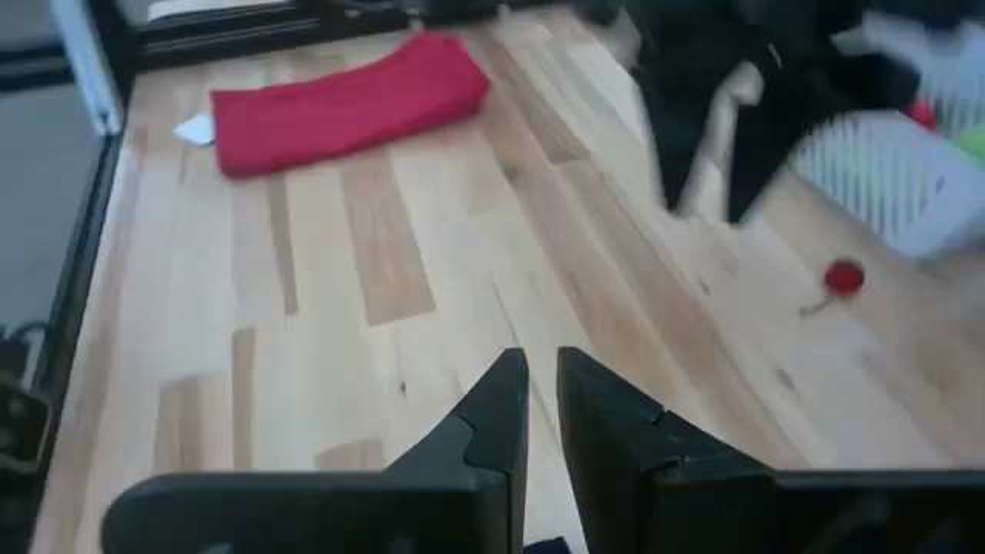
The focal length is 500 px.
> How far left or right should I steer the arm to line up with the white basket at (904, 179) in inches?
right by 10.6
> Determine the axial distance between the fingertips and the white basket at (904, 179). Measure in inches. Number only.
9.7
